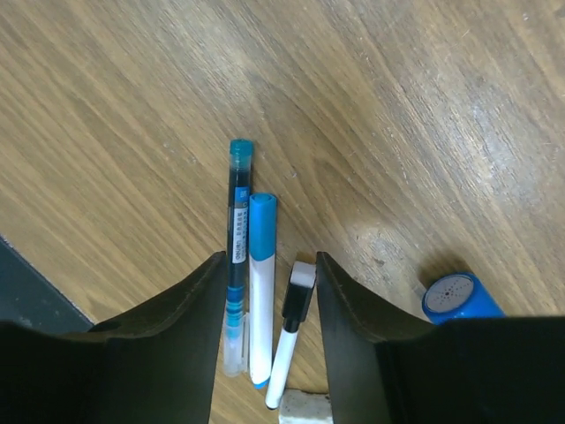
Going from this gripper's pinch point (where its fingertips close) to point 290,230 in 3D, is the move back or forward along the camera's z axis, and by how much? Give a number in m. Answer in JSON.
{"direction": "forward", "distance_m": 0.019}

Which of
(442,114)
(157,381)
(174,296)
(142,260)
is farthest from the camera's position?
(142,260)

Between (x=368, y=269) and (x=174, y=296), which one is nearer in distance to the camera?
(x=174, y=296)

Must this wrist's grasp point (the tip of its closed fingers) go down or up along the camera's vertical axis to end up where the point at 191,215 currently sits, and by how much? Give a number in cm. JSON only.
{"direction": "up", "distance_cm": 1.9}

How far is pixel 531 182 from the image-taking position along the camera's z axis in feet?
0.454

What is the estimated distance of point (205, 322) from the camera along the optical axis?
0.104 metres

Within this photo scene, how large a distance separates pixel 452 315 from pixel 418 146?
71 millimetres

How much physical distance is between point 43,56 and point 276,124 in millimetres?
110

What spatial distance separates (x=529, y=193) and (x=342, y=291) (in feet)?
0.323

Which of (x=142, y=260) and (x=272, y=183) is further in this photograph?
(x=142, y=260)

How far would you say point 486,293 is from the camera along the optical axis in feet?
0.477

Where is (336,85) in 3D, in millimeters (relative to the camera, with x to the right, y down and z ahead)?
(20, -51, 137)

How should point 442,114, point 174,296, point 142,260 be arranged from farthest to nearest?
1. point 142,260
2. point 442,114
3. point 174,296

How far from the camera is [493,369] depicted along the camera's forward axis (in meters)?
0.031

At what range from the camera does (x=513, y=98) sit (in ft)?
0.417

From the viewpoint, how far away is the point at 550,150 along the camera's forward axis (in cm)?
13.2

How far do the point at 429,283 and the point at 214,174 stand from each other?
11.5 cm

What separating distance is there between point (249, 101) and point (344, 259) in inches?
3.37

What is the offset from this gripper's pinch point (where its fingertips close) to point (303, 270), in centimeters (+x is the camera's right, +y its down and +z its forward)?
(1.5, 0.8, 1.8)

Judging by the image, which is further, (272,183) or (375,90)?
(272,183)

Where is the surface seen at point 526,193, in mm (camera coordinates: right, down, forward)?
(99, -9, 140)

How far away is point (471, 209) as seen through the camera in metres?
0.147

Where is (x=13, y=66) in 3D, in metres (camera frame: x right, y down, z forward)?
(-0.126, -0.068, 0.159)

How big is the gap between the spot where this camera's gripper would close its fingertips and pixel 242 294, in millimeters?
44

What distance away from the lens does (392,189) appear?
5.92 inches

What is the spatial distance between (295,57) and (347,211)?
0.069 metres

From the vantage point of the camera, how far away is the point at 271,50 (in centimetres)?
13.6
